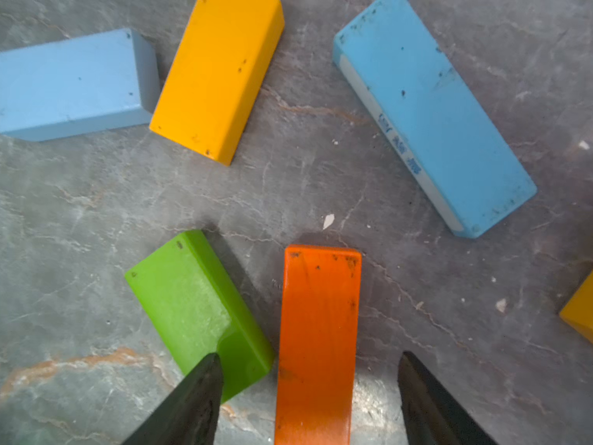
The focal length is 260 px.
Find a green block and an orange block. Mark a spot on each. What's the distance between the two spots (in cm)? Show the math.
Green block: at (182, 285), depth ≈ 10.1 cm
Orange block: at (321, 270), depth ≈ 9.8 cm
Gap across the image ≈ 5.4 cm
Depth gap = 10.1 − 9.8 = 0.3 cm
Total distance = √(gap across the image² + depth gap²) = √(5.4² + 0.3²) = 5.4 cm
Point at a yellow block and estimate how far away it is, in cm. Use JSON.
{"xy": [233, 30], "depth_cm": 9.7}
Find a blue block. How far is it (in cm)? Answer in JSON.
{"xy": [83, 84], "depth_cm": 10.0}
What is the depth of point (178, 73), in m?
0.098
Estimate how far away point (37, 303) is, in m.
0.119
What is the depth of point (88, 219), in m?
0.117
